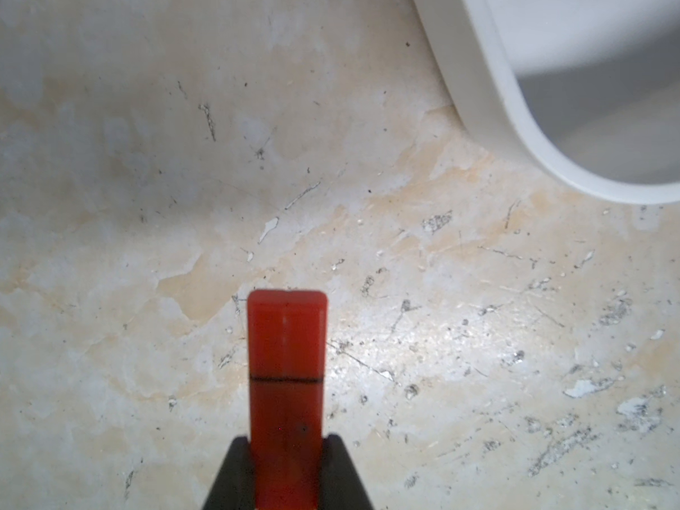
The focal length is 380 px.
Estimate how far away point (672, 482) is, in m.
0.202
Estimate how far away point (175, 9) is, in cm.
16.9
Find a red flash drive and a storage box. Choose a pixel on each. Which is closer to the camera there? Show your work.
Red flash drive: at (285, 343), depth ≈ 7.8 cm
Storage box: at (471, 46), depth ≈ 11.3 cm
Comparison: 7.8 < 11.3
Closer: red flash drive
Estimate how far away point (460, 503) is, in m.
0.208
